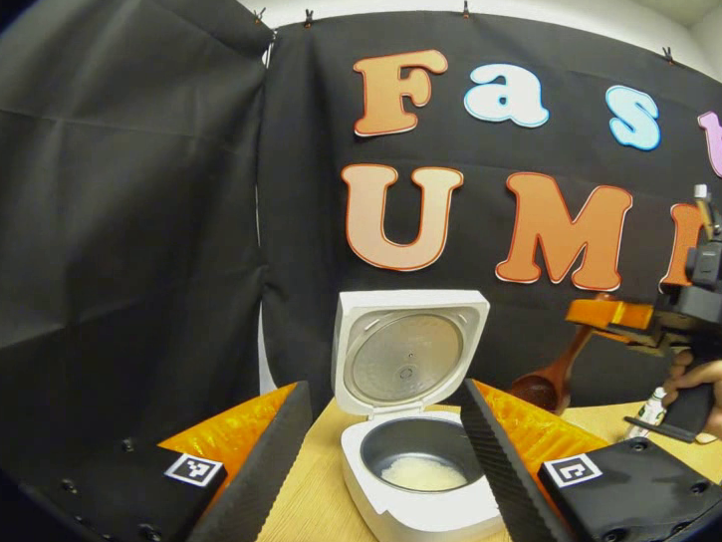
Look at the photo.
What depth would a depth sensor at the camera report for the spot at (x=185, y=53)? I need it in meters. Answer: around 0.521 metres
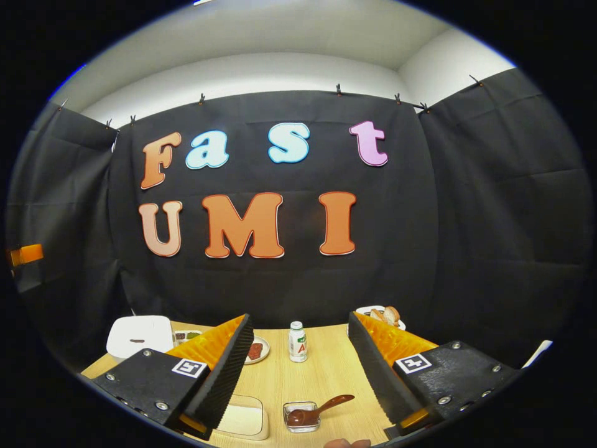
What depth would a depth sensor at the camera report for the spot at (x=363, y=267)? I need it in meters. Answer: around 0.834 metres
